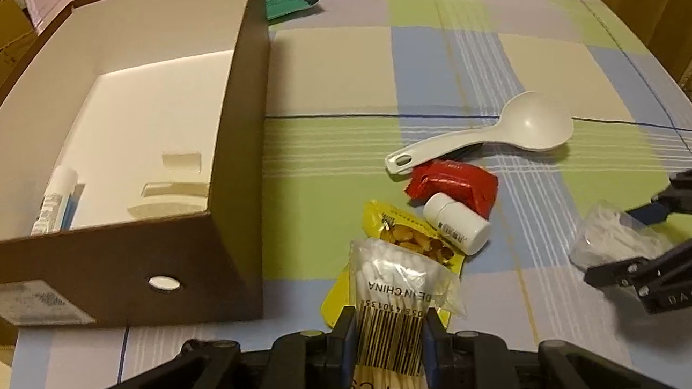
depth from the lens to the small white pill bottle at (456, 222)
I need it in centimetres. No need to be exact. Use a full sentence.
Looking through the camera, the small white pill bottle at (456, 222) is about 28 centimetres away.
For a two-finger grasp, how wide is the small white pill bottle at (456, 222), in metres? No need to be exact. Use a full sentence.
To grasp the small white pill bottle at (456, 222), the gripper must open about 0.03 metres.
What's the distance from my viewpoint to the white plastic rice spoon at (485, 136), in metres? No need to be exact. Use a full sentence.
The camera sees the white plastic rice spoon at (485, 136) at a depth of 0.34 metres.
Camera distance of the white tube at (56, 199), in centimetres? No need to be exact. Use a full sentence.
The estimated depth of the white tube at (56, 199) from the camera is 26 centimetres.
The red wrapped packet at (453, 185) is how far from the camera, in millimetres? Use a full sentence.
The red wrapped packet at (453, 185) has a depth from the camera of 298 millimetres.
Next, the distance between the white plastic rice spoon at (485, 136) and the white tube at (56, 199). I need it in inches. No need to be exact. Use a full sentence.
distance from the white plastic rice spoon at (485, 136) to the white tube at (56, 199) is roughly 15 inches
